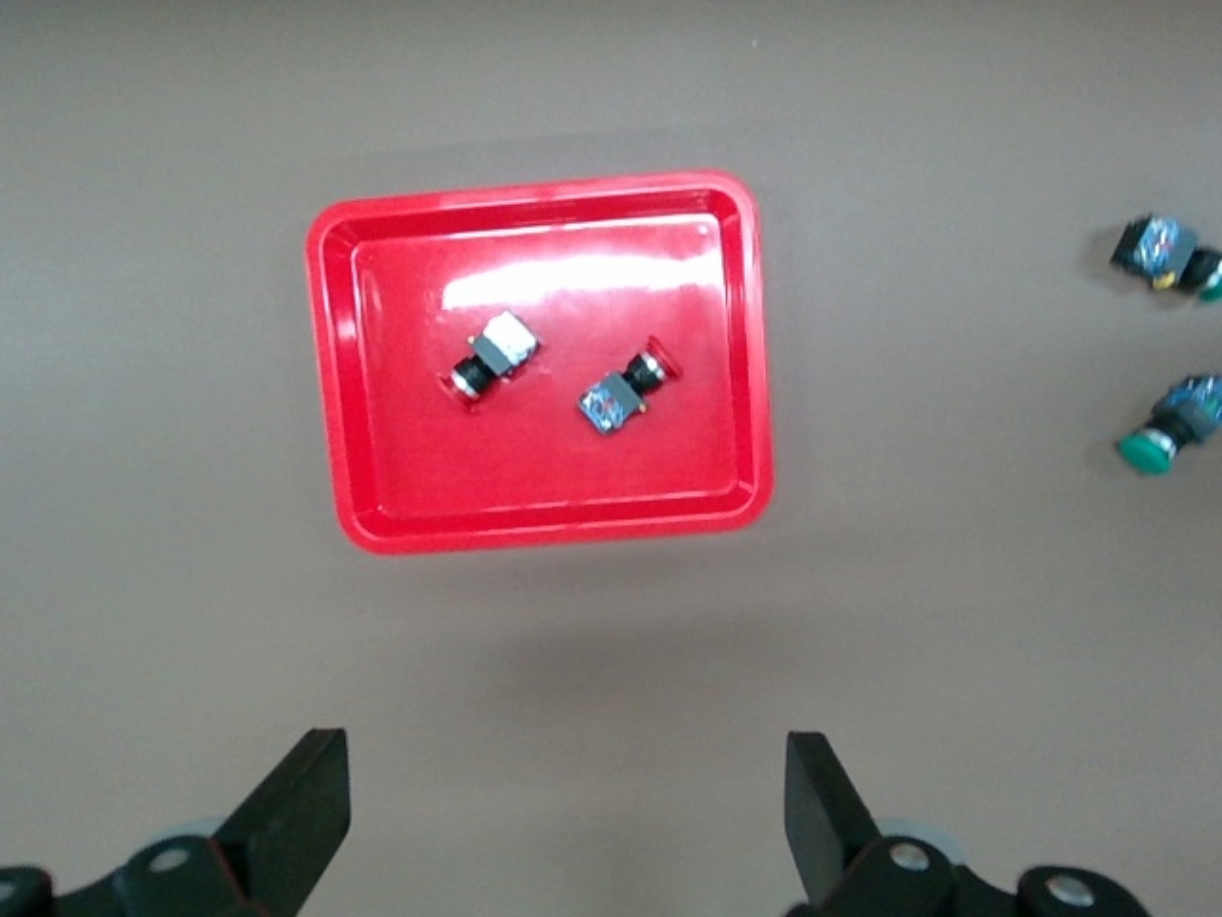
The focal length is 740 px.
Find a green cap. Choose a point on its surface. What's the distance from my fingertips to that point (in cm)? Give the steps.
Where the fingertips would meet: at (570, 746), depth ~ 16.4 cm
Green cap: at (1148, 449), depth ~ 54.7 cm
Forward = object depth - fingertip depth = 54.7 - 16.4 = 38.3 cm
Right of the fingertips ~ 40.7 cm
Down from the fingertips ~ -7.5 cm
Straight-line distance = sqrt(forward**2 + right**2 + down**2) = sqrt(38.3**2 + 40.7**2 + (-7.5)**2) = 56.4 cm
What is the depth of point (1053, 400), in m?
0.571
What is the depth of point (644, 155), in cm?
55.8
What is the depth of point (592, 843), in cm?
61.8
